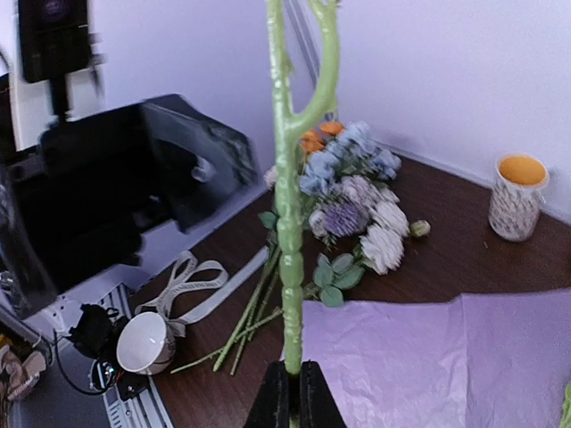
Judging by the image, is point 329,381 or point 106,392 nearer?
point 329,381

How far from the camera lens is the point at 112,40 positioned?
0.449 meters

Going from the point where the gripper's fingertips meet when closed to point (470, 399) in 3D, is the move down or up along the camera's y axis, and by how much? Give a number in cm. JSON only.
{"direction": "down", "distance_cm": 17.4}

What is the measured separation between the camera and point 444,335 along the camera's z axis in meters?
0.353

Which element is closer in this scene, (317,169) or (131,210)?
(131,210)

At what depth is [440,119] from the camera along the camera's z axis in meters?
0.551

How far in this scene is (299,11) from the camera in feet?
2.093

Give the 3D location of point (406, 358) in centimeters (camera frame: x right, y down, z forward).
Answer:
(15.5, 19.6, 35.1)

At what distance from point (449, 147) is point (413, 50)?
21.7 centimetres

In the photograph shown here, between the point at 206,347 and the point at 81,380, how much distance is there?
12.99 inches

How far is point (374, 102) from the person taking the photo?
26.64 inches

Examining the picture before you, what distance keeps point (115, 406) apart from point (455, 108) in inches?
33.64

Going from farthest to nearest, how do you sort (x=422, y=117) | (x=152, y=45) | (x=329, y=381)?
(x=422, y=117) > (x=152, y=45) > (x=329, y=381)

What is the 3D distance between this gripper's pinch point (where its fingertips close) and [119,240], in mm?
105

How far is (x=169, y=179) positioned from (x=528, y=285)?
0.482 m

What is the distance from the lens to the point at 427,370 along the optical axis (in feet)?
1.073

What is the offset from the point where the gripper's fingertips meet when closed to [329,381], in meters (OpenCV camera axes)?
(0.052, 0.176, 0.274)

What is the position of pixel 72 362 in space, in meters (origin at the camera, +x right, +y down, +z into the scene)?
(-0.500, 0.346, 0.511)

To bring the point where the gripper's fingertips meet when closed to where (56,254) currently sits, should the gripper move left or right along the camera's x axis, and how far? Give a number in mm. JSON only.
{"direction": "left", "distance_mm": 109}

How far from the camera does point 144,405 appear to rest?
40.6 cm

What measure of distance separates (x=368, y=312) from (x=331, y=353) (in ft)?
0.267

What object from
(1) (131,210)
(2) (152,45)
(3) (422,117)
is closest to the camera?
(1) (131,210)

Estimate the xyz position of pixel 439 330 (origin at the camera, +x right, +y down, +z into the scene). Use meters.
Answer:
(0.206, 0.163, 0.361)

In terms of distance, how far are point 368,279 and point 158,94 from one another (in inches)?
21.16

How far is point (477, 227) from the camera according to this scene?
0.457 m

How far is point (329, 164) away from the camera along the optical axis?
0.566m

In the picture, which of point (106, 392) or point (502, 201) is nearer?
point (502, 201)
